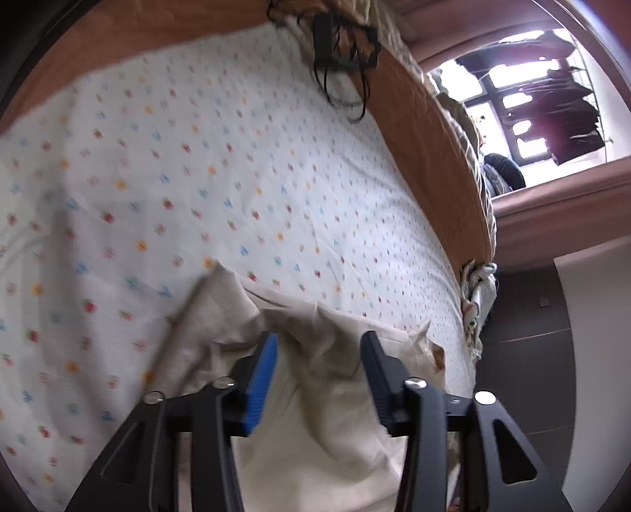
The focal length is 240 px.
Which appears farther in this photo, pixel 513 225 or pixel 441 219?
pixel 513 225

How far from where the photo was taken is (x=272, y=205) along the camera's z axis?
0.736ft

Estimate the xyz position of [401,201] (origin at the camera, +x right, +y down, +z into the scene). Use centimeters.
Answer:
(17.5, -15.1, 46.8)

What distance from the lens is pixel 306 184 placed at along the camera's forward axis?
270 mm

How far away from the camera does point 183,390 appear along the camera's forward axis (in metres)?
0.12

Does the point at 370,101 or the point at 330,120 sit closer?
the point at 330,120

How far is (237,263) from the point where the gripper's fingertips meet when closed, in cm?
9.2

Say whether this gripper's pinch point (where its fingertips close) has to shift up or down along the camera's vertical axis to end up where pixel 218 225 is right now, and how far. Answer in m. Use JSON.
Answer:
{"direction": "up", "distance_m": 0.073}

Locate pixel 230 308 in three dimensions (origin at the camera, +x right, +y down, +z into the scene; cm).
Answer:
(-5.2, 2.2, 13.9)

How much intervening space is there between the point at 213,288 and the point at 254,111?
0.22 meters

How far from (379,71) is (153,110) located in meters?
0.47

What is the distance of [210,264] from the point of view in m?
0.17

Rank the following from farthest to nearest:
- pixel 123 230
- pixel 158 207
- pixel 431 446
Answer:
pixel 158 207 → pixel 123 230 → pixel 431 446

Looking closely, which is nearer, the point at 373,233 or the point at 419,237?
the point at 373,233

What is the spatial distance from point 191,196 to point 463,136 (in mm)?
759

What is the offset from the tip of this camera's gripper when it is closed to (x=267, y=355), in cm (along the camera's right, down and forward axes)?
(-2.1, 0.0, -3.5)

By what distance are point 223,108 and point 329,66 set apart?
255 millimetres

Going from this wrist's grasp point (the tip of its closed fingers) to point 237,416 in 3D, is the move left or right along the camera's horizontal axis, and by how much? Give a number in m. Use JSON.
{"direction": "left", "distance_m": 0.025}

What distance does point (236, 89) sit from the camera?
0.21 meters

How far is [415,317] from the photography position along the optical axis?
39.6 cm

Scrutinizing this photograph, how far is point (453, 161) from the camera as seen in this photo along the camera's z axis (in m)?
0.54

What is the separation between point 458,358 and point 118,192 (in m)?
0.80

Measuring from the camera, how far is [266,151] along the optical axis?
0.23 m

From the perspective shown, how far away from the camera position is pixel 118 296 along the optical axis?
0.353 ft

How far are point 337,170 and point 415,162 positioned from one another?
12.52 inches

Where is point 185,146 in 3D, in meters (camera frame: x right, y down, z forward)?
(-0.112, -0.107, 0.161)

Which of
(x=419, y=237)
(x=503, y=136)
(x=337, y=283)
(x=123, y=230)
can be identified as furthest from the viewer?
(x=503, y=136)
